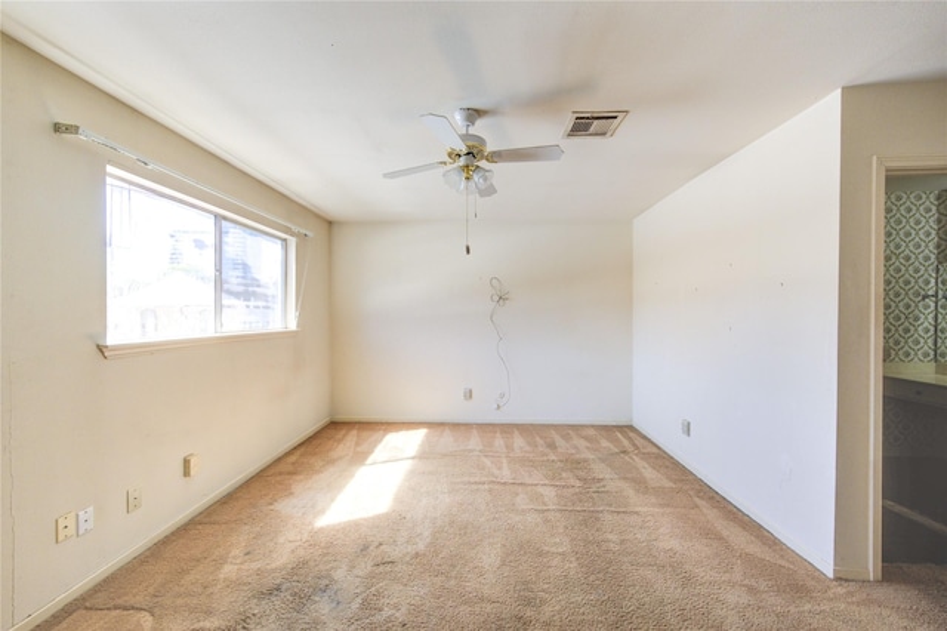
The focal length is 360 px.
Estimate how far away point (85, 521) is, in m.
1.644
